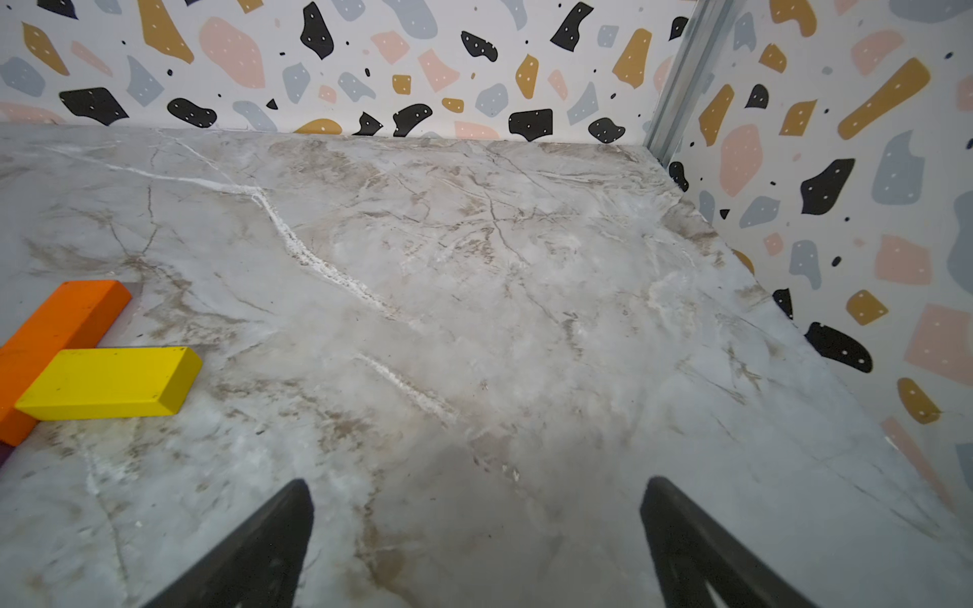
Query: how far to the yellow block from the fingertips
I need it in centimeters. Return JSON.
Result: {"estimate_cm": 19.6}
